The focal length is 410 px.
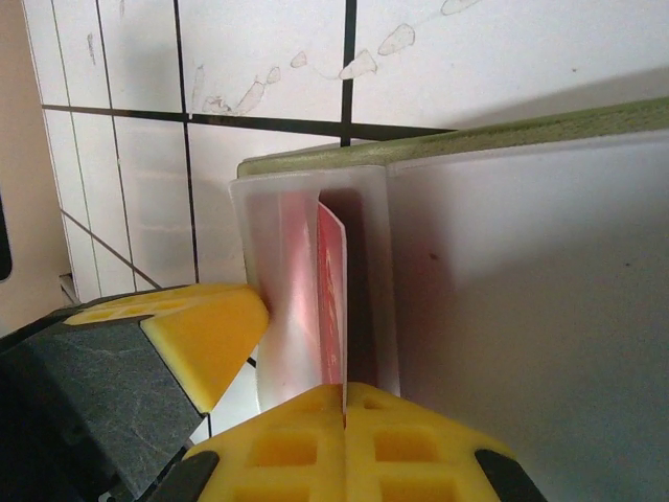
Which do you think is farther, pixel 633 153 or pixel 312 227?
pixel 312 227

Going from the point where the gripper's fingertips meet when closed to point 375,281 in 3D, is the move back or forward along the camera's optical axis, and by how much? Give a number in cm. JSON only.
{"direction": "forward", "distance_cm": 1.8}

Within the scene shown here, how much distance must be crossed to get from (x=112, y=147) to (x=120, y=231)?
57mm

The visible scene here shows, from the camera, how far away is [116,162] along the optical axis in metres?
0.260

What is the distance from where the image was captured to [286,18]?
0.395 ft

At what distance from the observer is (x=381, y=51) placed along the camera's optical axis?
0.099 meters

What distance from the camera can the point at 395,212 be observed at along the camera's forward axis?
10.3cm

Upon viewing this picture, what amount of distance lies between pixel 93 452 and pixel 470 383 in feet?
0.377

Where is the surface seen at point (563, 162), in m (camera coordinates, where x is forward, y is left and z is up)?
(0.074, -0.042, 0.017)

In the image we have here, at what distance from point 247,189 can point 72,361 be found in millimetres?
75

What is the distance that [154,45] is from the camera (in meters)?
0.187

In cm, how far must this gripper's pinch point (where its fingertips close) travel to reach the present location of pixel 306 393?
1.3

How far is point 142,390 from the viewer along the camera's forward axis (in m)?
0.121

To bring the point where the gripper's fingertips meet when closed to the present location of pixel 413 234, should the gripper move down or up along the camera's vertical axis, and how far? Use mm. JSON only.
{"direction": "up", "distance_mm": 39}

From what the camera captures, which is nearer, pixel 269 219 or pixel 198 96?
pixel 269 219

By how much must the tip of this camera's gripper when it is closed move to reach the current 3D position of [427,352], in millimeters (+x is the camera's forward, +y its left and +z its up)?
(12, -22, 10)

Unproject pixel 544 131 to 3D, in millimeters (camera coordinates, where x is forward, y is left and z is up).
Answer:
(76, -39, 23)

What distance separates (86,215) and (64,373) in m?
0.276

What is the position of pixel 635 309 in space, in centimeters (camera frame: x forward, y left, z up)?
(7.1, -5.2, -0.9)

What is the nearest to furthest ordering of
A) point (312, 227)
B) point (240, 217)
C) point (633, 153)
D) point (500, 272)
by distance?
point (633, 153), point (500, 272), point (312, 227), point (240, 217)

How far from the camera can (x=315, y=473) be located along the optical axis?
58 millimetres

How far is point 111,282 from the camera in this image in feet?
1.086

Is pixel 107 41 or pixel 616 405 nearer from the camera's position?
pixel 616 405

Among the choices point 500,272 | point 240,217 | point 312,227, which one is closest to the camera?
point 500,272

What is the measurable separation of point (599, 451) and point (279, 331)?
101mm

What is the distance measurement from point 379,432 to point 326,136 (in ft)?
0.266

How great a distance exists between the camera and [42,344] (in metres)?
0.116
